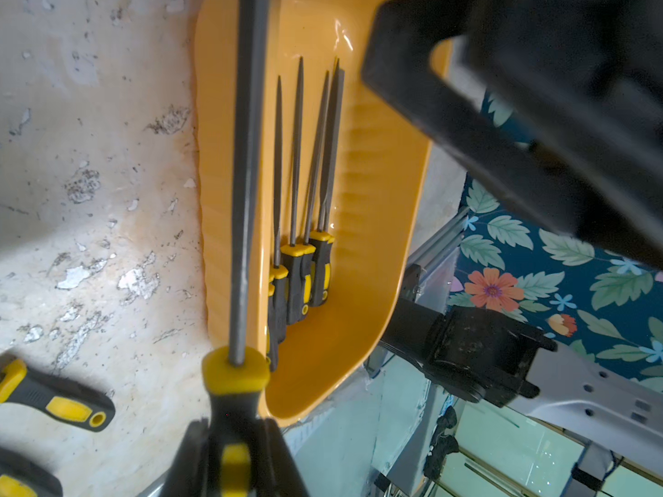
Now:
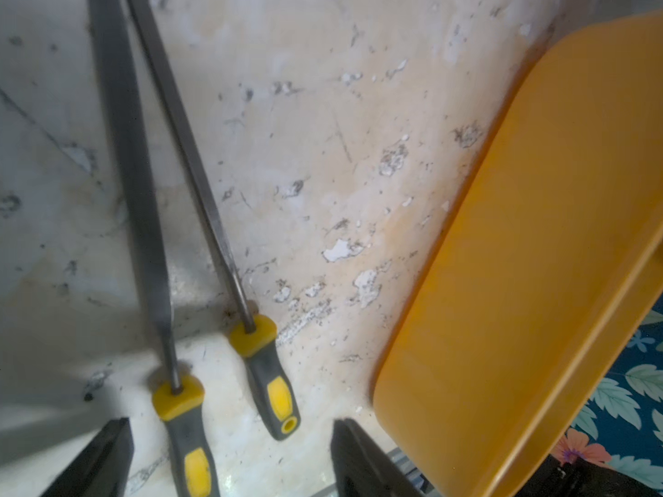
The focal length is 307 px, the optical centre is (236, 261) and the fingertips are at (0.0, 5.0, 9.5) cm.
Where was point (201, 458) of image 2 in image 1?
[8, 480]
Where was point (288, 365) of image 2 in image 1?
[90, 373]
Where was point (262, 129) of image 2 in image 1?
out of view
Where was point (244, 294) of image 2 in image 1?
out of view
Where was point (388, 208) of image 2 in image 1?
[112, 220]
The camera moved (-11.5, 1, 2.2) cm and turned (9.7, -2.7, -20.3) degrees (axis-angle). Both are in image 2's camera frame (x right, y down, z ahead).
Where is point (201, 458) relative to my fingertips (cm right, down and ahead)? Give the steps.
Match in image 1: (8, 480)
Lens distortion: small
Without the rotation = (8, 480) rotated by (-9.7, 2.7, 20.3) degrees = (-71, 452)
Parallax in x = -71 - 201 = -272 px
Pixels from centre = -71 - 236 = -307 px
Depth = (focal length · move right - pixels from centre · move ahead) / parallax = (307 · (-11.5) - (-307) · 2.2) / (-272) = (-3530.5 - (-675.4)) / (-272) = -2855.1 / (-272) = 10.5 cm
Right of the camera ≈ -1.2 cm
Down from the camera ≈ 6.3 cm
From the fingertips = (right, down, depth) - fingertips = (-1.2, 6.3, 10.5) - (0.0, 5.0, 9.5) = (-1.2, 1.3, 1.0) cm
Between the fingers? maybe
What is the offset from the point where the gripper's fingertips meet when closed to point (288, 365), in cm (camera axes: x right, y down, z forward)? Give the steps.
Match in image 1: (90, 373)
Lens distortion: small
Without the rotation = (90, 373) rotated by (-9.7, 2.7, 20.3) degrees = (59, 372)
Parallax in x = 59 - 288 = -229 px
Pixels from centre = 59 - 236 = -177 px
Depth = (focal length · move right - pixels from centre · move ahead) / parallax = (307 · (-11.5) - (-177) · 2.2) / (-229) = (-3530.5 - (-389.4)) / (-229) = -3141.1 / (-229) = 13.7 cm
Right of the camera ≈ 2.3 cm
Down from the camera ≈ 4.4 cm
From the fingertips = (right, down, depth) - fingertips = (2.3, 4.4, 13.7) - (0.0, 5.0, 9.5) = (2.3, -0.6, 4.2) cm
Between the fingers? no
